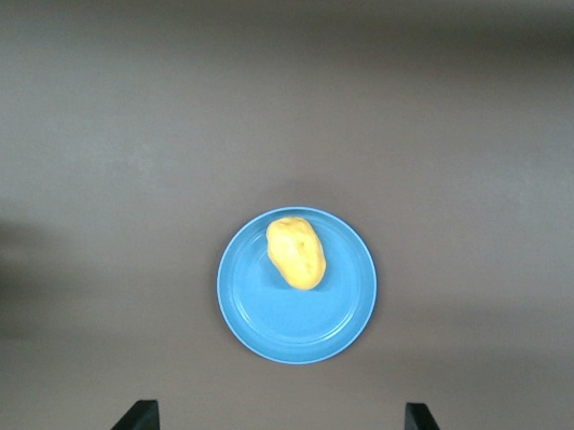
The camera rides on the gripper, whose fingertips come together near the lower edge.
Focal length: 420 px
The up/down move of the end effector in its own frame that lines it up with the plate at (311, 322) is 6.4 cm down.
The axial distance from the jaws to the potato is 32.6 cm.
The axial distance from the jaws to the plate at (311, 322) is 37.1 cm.
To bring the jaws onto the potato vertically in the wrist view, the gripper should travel 3.1 cm up.
